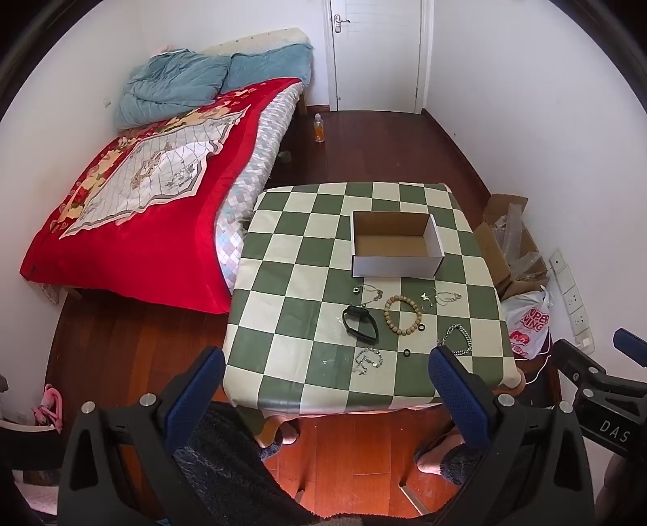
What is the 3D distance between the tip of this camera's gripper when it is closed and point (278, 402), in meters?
0.322

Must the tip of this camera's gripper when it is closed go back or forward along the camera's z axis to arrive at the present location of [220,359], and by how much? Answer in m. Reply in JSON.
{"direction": "back", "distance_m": 0.028}

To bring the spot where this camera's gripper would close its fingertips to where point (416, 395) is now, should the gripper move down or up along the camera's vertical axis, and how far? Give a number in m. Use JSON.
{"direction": "down", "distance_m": 0.174}

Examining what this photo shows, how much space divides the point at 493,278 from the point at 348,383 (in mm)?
796

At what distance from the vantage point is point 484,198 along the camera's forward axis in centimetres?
126.1

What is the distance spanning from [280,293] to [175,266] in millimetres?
359

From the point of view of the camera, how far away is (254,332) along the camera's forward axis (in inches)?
17.92

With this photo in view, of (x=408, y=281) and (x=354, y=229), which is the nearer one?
(x=408, y=281)

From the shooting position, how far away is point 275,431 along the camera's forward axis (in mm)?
455

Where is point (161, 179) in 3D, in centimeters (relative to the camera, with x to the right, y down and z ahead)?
(-62.9, -36.6, 74.9)

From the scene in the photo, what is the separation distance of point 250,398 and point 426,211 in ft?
1.969

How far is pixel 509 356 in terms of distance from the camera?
382mm

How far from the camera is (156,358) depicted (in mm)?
865

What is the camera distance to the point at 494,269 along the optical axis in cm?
84.0

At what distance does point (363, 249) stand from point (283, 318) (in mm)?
230

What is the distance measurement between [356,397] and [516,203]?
1.085 metres

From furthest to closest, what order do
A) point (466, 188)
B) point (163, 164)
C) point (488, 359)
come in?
point (466, 188) > point (163, 164) > point (488, 359)

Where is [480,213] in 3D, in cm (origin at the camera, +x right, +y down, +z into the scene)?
(91.6, -36.3, 123.2)

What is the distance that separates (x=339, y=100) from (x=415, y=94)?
0.784 m

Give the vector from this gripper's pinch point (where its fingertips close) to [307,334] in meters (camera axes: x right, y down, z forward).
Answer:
(-0.032, 0.075, 0.319)

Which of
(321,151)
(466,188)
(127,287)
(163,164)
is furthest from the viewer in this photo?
(321,151)

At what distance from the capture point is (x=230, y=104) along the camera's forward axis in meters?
1.238

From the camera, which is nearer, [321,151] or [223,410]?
[223,410]

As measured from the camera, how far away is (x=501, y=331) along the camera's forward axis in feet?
1.358

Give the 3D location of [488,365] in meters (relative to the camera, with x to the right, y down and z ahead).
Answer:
(0.314, 0.176, 0.381)

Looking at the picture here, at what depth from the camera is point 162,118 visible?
1313 mm

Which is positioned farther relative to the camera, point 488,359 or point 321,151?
point 321,151
